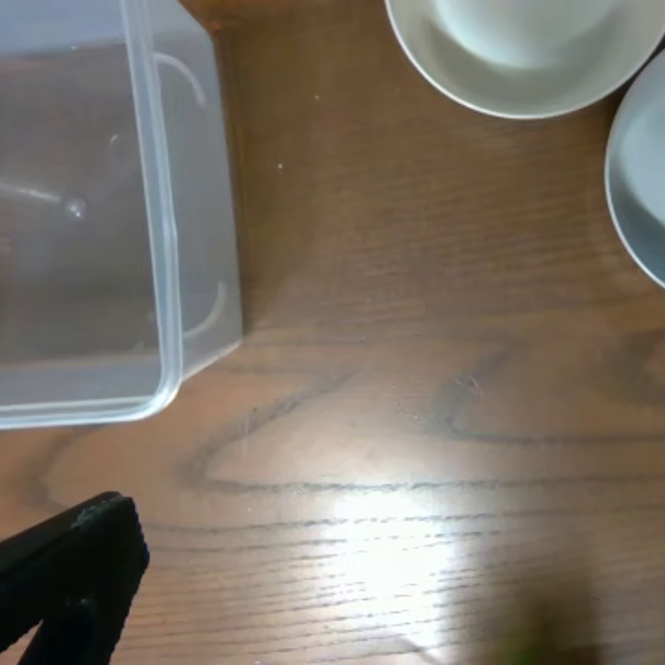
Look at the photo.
Input: After flipping this image so top swaps with bottom, is the white bowl at (525, 58) on the left or right?
Output: right
Input: In normalised coordinates running from -1 at the right edge to +1 at the left edge, is the white bowl at (525, 58)'s horizontal coordinate positive or negative?
Output: negative
